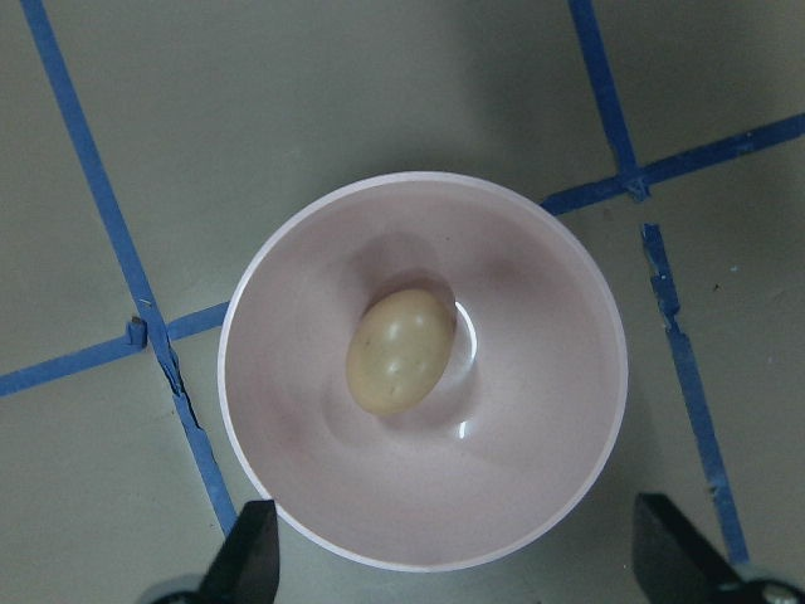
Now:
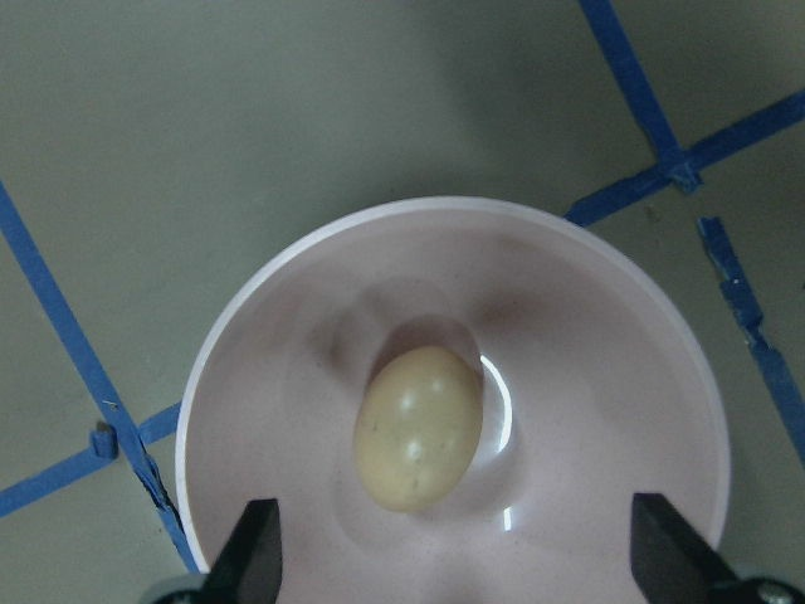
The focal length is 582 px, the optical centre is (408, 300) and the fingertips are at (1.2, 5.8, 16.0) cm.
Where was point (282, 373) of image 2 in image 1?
[299, 296]
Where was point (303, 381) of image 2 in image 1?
[314, 304]
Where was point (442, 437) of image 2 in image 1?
[418, 359]
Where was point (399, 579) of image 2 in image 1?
[367, 467]
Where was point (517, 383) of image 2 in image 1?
[482, 329]
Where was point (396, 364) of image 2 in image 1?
[391, 299]
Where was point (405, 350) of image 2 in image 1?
[399, 289]
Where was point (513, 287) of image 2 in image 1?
[491, 254]
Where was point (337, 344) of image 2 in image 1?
[345, 278]
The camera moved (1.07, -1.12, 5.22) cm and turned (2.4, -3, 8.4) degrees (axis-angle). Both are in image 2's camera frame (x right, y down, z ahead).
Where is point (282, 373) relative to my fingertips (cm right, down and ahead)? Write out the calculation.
Match in image 1: (299, 296)
Lens distortion: small
Without the rotation = (299, 296) rotated by (-2.4, 3, -8.4) degrees = (332, 334)
Shift in x = 332 - 282 = 50 px
Pixels from centre = 332 - 408 = -76 px
Depth = (focal length * move right - pixels from centre * move ahead) / shift = (582 * 1.07 - (-76) * 5.22) / 50 = (622.74 - (-396.72)) / 50 = 1019.46 / 50 = 20.4 cm
Right of the camera = (x - centre x) * depth / focal length = (282 - 408) * 20.4 / 582 = -4.4 cm
Down from the camera = (y - centre y) * depth / focal length = (373 - 300) * 20.4 / 582 = 2.6 cm
From the fingertips = (right, down, depth) - fingertips = (-4.4, 2.6, 20.4) - (1.2, 5.8, 16.0) = (-5.6, -3.2, 4.4) cm
Would closing now pinch that exact spot? no
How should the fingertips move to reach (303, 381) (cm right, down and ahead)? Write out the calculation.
Match in image 1: (314, 304)
Lens distortion: small
Without the rotation = (314, 304) rotated by (-2.4, 3, -8.4) degrees = (348, 340)
Shift in x = 348 - 303 = 45 px
Pixels from centre = 348 - 408 = -60 px
Depth = (focal length * move right - pixels from centre * move ahead) / shift = (582 * 1.07 - (-60) * 5.22) / 45 = (622.74 - (-313.2)) / 45 = 935.94 / 45 = 20.8 cm
Right of the camera = (x - centre x) * depth / focal length = (303 - 408) * 20.8 / 582 = -3.8 cm
Down from the camera = (y - centre y) * depth / focal length = (381 - 300) * 20.8 / 582 = 2.9 cm
From the fingertips = (right, down, depth) - fingertips = (-3.8, 2.9, 20.8) - (1.2, 5.8, 16.0) = (-5.0, -2.9, 4.8) cm
Would closing now pinch that exact spot? no
